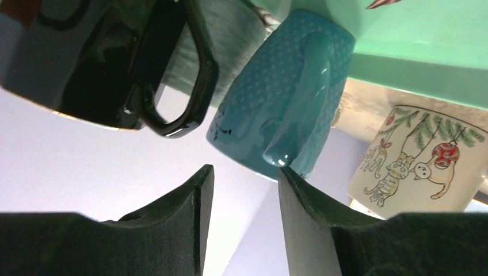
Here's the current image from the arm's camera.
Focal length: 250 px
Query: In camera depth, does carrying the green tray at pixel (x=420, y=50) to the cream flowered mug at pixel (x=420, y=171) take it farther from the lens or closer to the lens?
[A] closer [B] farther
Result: [B]
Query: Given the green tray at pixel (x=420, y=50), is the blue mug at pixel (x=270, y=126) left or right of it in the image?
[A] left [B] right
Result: [A]
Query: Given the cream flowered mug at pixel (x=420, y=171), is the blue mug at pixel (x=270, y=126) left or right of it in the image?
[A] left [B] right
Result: [A]
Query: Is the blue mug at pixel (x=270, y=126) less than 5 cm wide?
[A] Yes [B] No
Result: [B]
